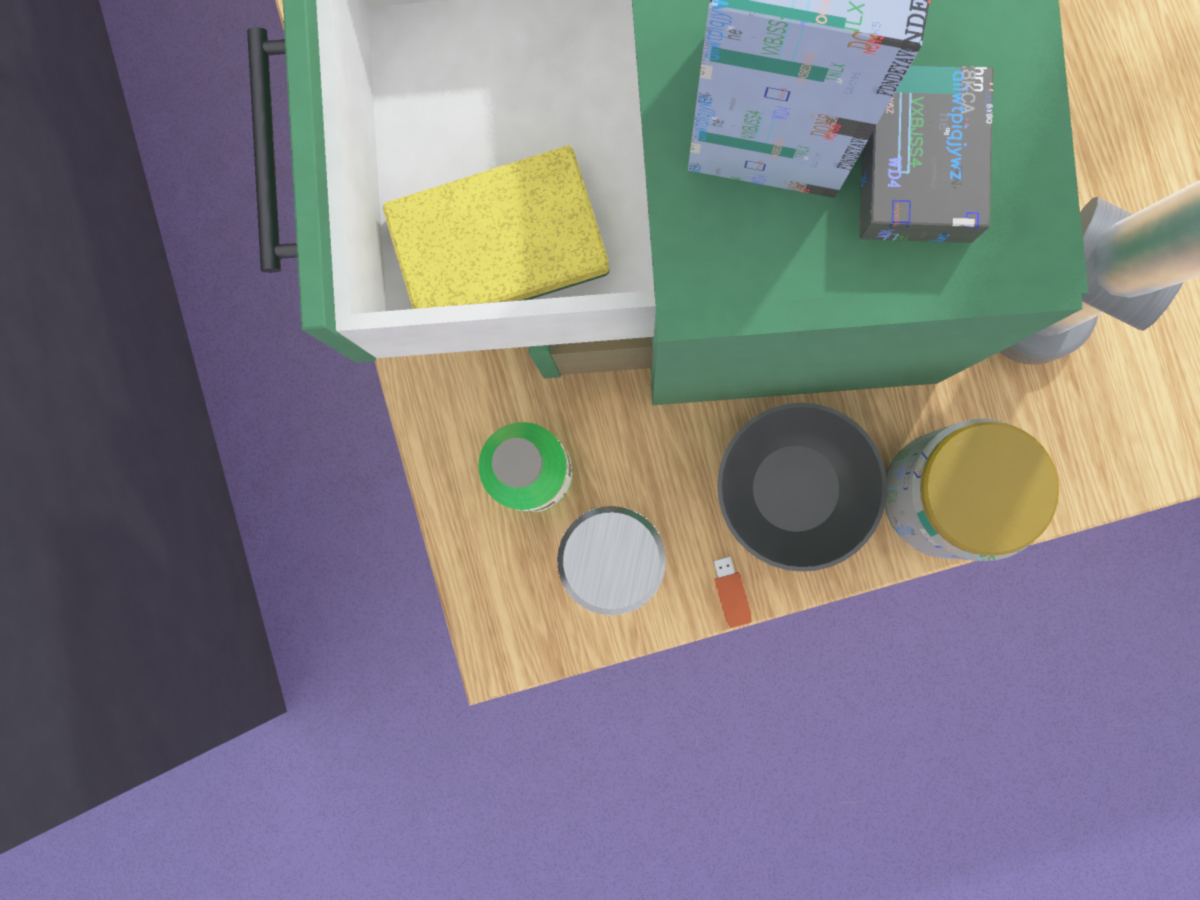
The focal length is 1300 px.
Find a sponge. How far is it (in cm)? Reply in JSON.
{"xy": [498, 234], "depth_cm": 73.4}
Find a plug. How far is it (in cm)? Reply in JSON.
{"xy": [732, 594], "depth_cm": 89.0}
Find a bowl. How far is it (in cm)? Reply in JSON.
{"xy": [802, 487], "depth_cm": 89.9}
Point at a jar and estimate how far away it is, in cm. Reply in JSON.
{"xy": [972, 491], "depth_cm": 77.9}
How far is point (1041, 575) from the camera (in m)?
1.623
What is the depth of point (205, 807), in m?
1.637
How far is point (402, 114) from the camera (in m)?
0.766
